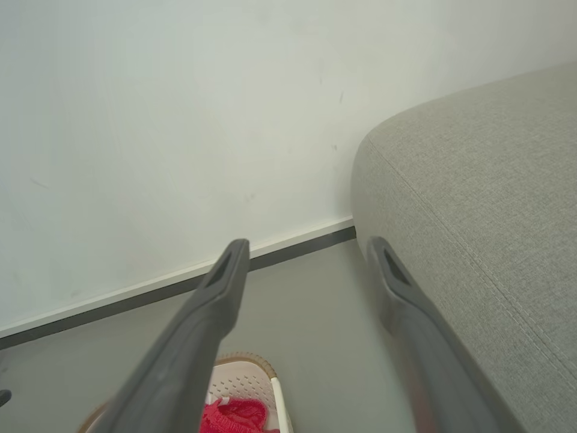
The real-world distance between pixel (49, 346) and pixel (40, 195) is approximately 0.419 metres.
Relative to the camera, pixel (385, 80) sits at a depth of 0.512 metres.
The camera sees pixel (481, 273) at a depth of 0.212 metres.
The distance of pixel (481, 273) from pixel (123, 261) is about 0.690 metres.
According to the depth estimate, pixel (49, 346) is 0.752 metres from the camera.
